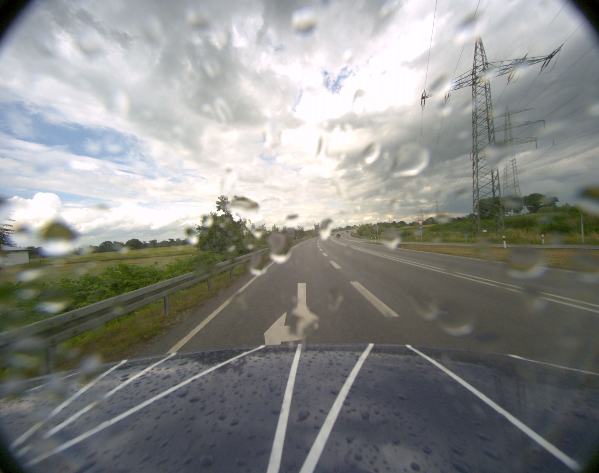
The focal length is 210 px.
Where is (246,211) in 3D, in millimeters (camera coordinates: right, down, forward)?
(-17078, -8690, 66340)

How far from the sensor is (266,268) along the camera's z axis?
11171mm

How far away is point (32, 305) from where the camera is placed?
5513 millimetres

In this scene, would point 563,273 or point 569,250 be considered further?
point 569,250

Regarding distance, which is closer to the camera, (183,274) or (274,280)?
(274,280)

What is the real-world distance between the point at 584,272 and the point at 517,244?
19.4m

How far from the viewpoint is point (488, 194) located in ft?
104

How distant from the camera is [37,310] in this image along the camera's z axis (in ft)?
17.2

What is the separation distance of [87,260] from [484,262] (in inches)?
4157

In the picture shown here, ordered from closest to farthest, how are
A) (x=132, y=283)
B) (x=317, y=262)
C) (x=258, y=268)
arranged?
1. (x=132, y=283)
2. (x=258, y=268)
3. (x=317, y=262)

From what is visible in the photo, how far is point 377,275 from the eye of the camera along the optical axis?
8552 millimetres

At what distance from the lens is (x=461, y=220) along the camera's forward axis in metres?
65.4

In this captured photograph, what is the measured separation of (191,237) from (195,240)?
0.64m

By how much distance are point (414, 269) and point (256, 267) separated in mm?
8073

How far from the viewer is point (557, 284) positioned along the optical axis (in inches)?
252

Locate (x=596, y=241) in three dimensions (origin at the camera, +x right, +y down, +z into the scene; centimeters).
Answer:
(2835, 22, 2018)

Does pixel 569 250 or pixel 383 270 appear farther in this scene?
pixel 569 250

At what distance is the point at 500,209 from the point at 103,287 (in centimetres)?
4395

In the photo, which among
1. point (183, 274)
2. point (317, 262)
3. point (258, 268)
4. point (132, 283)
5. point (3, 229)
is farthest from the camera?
point (3, 229)

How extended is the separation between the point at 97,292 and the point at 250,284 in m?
4.69

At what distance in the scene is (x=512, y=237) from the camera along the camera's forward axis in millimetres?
26456

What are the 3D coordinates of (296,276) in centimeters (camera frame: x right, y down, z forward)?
(-19, 157, 885)

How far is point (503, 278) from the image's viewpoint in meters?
7.39
